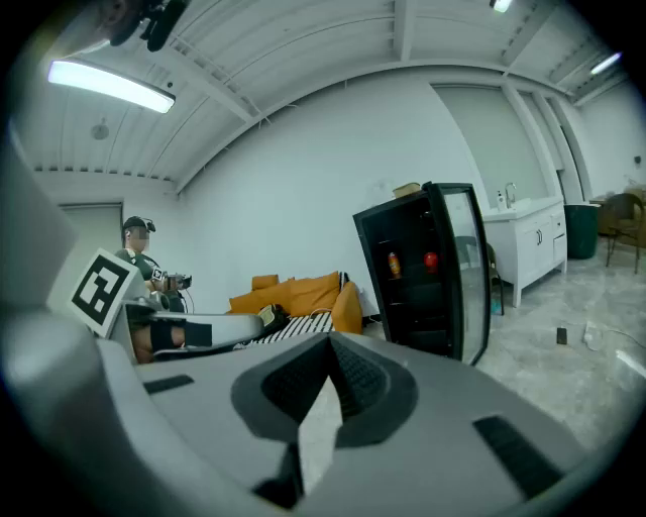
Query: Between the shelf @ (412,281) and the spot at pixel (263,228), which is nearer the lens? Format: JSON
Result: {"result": "shelf @ (412,281)"}
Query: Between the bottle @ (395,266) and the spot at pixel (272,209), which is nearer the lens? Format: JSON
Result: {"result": "bottle @ (395,266)"}
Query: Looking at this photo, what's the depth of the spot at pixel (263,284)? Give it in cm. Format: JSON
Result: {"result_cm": 164.6}
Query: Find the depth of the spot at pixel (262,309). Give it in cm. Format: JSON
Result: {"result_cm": 147.4}
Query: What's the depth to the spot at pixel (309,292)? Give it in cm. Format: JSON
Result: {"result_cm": 135.7}
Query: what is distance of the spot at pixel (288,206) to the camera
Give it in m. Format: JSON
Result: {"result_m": 1.534}
